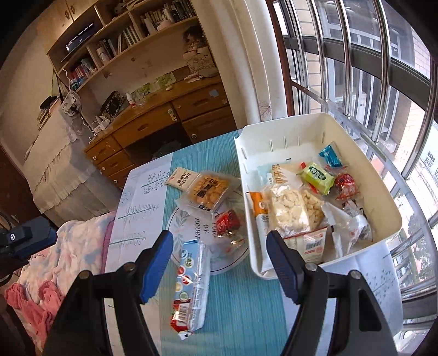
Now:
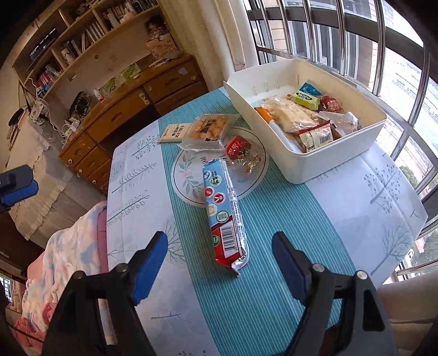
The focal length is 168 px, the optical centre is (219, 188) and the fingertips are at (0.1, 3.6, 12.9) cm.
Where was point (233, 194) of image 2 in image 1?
[198, 281]
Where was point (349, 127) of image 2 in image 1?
[348, 236]
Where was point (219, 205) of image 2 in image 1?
[184, 286]
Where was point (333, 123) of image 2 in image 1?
[333, 225]
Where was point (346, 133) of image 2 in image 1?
[341, 245]
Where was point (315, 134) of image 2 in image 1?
[302, 241]
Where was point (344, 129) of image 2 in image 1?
[342, 236]
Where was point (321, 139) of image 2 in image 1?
[308, 246]
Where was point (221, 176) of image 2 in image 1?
[194, 260]
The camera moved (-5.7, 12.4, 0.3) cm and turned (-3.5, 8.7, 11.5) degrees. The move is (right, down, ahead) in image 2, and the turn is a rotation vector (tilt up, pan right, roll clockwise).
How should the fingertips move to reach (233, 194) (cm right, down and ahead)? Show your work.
Match in image 1: (198, 281)
Lens distortion: too large to triangulate
Depth by eye ~ 22.1 cm
Right of the camera = (x - centre x) * depth / focal length = (233 - 219) * 22.1 / 168 = 1.8 cm
Down from the camera = (y - centre y) * depth / focal length = (194 - 188) * 22.1 / 168 = 0.8 cm
From the fingertips = (right, down, depth) - fingertips = (1.8, 0.8, 22.1) - (0.1, 3.6, 12.9) = (1.7, -2.8, 9.2) cm
Between the fingers? no
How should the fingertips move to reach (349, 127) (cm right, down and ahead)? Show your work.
Match in image 1: (348, 236)
Lens distortion: too large to triangulate
Depth by eye ~ 20.4 cm
Right of the camera ~ 21.7 cm
Down from the camera ~ -10.3 cm
From the fingertips = (right, down, depth) - fingertips = (21.7, -10.3, 20.4) - (0.1, 3.6, 12.9) = (21.6, -13.9, 7.5) cm
Between the fingers? no
